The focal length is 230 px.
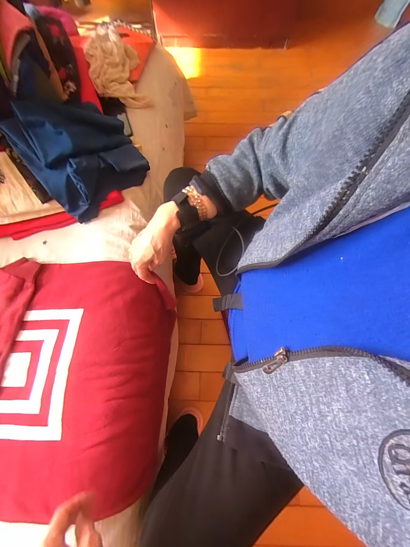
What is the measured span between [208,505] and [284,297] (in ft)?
1.134

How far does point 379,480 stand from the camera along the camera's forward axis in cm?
14.5

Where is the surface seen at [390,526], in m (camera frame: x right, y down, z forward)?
(0.120, 0.163, 0.148)

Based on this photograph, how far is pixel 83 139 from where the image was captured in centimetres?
51.9

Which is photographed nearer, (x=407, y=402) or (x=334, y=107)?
(x=407, y=402)

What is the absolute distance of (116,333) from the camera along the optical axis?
17.90 inches

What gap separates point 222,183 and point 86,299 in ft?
1.154

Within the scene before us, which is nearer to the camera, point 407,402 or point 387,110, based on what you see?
point 407,402

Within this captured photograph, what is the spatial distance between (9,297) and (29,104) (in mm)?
398

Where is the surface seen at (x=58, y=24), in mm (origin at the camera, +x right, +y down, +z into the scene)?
(-363, -617, 568)

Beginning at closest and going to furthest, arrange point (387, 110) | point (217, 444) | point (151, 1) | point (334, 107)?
1. point (387, 110)
2. point (334, 107)
3. point (217, 444)
4. point (151, 1)

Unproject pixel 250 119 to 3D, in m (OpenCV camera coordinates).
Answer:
(0.241, -0.815, 1.212)

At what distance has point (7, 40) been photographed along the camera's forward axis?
42.3 cm

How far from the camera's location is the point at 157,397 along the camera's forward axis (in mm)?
469

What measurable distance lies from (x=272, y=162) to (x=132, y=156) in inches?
15.85

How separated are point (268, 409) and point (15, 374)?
0.468m

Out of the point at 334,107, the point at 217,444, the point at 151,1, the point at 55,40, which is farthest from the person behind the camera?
the point at 151,1

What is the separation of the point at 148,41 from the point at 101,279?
76.1 cm

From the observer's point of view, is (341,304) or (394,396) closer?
(394,396)

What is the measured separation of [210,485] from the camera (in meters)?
0.351

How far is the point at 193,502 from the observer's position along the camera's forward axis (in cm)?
34.6

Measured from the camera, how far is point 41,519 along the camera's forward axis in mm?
352

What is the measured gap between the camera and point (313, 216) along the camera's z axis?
0.206 meters
